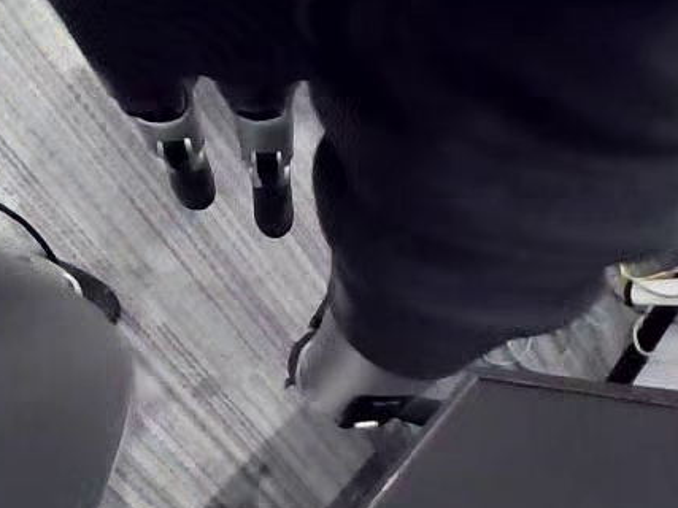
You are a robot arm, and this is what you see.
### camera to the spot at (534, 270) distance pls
7.4 centimeters.

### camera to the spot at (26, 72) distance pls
54.4 centimeters.

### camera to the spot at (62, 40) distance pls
56.2 centimeters.

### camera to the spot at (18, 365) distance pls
16.4 centimeters.

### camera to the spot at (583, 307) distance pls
8.1 centimeters.

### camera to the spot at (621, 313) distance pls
108.0 centimeters.

